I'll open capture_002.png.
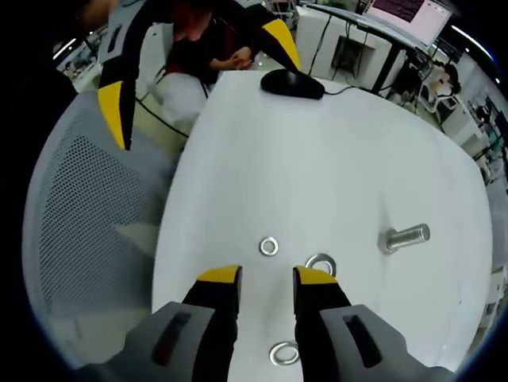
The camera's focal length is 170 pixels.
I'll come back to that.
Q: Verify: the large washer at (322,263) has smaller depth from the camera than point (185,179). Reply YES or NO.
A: YES.
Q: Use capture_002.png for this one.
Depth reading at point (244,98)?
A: Maybe 9.5 inches.
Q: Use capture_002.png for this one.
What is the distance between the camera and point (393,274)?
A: Maybe 5.6 inches.
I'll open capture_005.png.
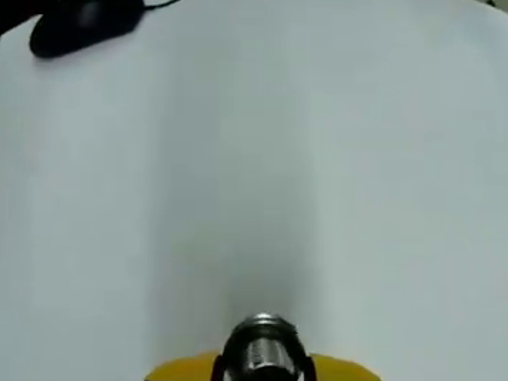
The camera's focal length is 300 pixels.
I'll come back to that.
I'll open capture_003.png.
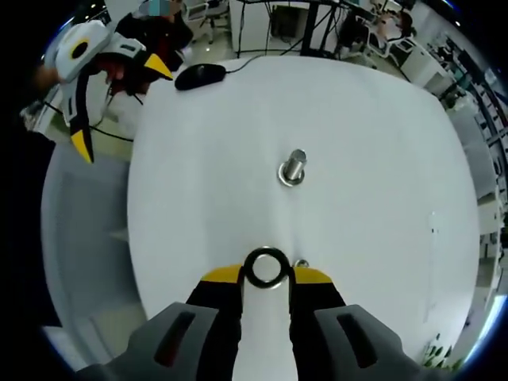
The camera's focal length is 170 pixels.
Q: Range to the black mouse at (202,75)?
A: That's 10.2 inches.
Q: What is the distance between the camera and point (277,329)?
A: Approximately 7.1 inches.
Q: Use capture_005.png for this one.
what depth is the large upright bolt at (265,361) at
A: About 3.3 inches.
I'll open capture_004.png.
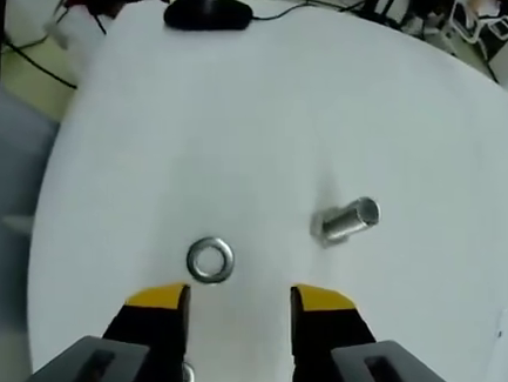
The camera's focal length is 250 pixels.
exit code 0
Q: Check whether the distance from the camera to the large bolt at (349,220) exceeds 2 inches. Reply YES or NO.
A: YES.
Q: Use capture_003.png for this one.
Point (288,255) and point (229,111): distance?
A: Somewhere around 9.6 inches.
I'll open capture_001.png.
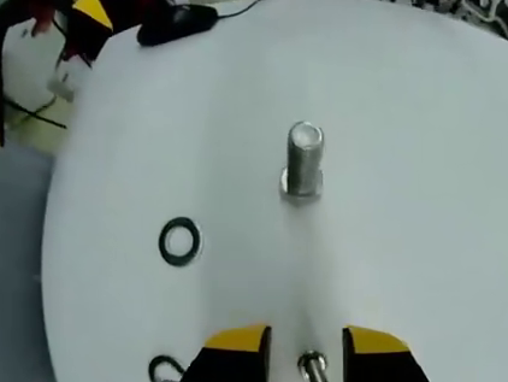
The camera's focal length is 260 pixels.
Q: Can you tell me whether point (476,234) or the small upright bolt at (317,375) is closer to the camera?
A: Looks like the small upright bolt at (317,375).
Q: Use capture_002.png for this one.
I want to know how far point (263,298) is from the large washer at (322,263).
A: Around 2.6 inches, point to point.
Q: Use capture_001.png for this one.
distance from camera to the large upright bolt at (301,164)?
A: It's 5.4 inches away.
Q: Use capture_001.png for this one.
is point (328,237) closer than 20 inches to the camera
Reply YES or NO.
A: YES.
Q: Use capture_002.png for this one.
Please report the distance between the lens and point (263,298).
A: Looks like 5.5 inches.
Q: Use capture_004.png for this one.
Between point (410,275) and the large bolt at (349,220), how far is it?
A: Somewhere around 4.6 inches.
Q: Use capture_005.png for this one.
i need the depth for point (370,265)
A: 6.0 inches, roughly.
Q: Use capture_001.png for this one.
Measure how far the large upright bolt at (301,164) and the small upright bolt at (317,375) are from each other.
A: I get 4.6 inches.
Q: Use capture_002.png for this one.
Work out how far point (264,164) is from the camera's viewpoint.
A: It's about 7.6 inches away.
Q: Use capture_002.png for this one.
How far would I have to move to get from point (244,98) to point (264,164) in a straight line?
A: Straight line: 5.2 inches.
